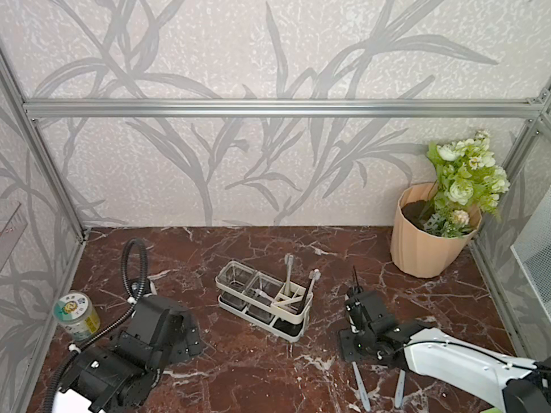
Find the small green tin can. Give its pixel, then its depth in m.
(75, 313), 0.951 m
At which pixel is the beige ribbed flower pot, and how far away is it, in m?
(417, 251), 1.025 m
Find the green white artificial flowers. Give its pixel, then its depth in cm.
(471, 186), 93.4 cm
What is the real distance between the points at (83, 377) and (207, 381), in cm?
47.4
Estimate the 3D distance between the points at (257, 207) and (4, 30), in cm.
70.0
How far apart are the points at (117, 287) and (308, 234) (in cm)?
55.4
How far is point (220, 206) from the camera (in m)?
1.213
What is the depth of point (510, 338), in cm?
101.9
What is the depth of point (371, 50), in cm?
89.0
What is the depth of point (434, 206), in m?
1.038
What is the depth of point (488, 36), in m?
0.867
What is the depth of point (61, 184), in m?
1.117
